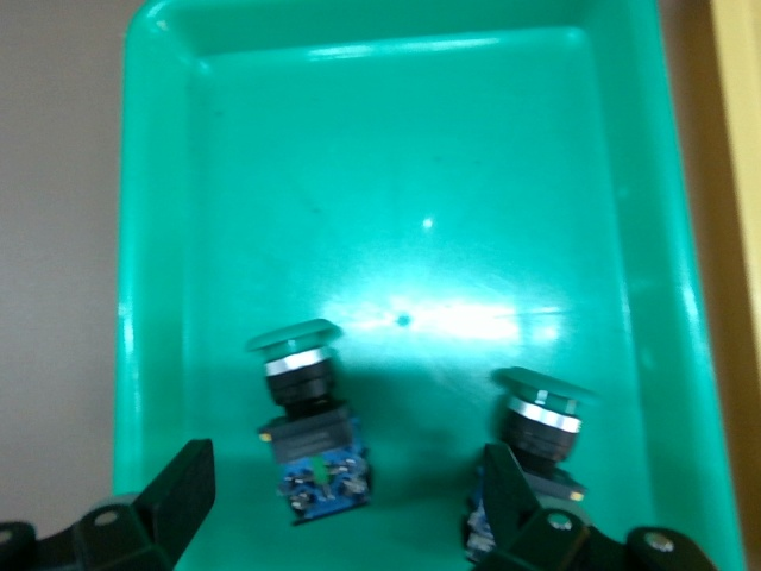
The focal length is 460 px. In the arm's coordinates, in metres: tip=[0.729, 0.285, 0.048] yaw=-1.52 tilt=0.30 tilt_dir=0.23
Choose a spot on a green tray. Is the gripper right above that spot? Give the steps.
Green tray: pixel (392, 167)
Where the gripper would land: (359, 444)
Gap right in the picture ≈ 0.016 m
Gap up in the picture ≈ 0.129 m
Picture right, in the arm's axes = (cos(yaw), sin(yaw)) = (cos(-1.52), sin(-1.52)) = (0.051, -0.999)
Picture up, in the arm's axes = (-sin(yaw), cos(yaw)) = (0.999, 0.051)
Move = gap right * picture right + gap up * picture up = 0.016 * (0.051, -0.999) + 0.129 * (0.999, 0.051) = (0.130, -0.009) m
Target = tip + move = (0.729, 0.285) + (0.130, -0.009) = (0.859, 0.276) m
Length of the move = sqrt(0.130^2 + (-0.009)^2) = 0.130 m
Lined up (within 0.02 m)? 0.130 >= 0.02, so no
